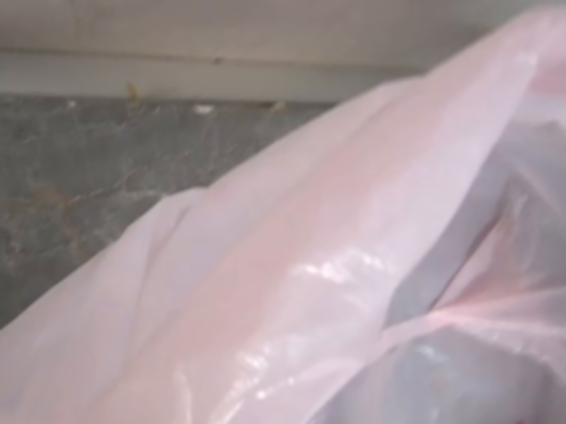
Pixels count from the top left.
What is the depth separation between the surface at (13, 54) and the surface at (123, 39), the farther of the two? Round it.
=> 0.03 m
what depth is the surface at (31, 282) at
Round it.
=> 0.17 m
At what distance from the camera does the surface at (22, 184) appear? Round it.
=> 0.18 m
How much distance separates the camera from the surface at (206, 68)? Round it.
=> 0.25 m
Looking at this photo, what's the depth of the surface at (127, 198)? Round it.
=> 0.21 m
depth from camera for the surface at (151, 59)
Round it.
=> 0.23 m
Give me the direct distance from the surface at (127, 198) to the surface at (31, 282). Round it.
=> 0.05 m
